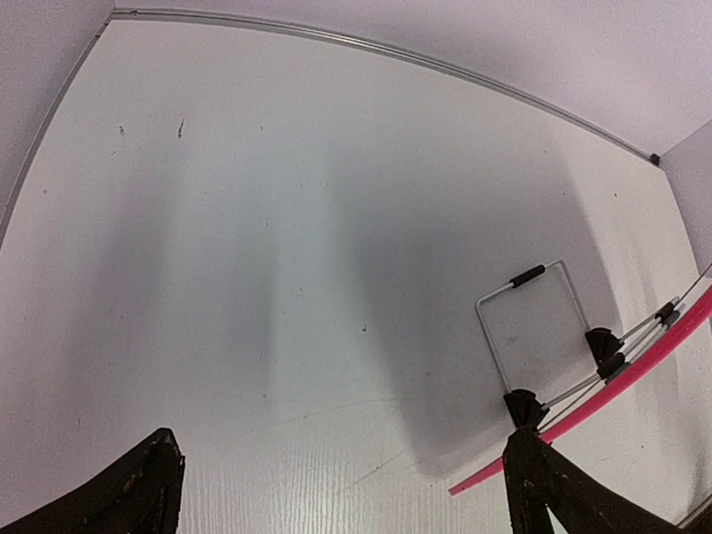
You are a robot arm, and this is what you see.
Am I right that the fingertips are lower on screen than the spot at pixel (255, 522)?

No.

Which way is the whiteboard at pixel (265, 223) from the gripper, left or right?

Left, I think.

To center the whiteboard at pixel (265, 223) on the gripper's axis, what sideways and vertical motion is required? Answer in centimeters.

Go 7.3 centimeters left and 2.5 centimeters down.

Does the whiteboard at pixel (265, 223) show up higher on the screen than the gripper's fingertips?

Yes.

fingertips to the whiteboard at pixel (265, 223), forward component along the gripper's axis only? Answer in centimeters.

Roughly 24.9 centimeters.

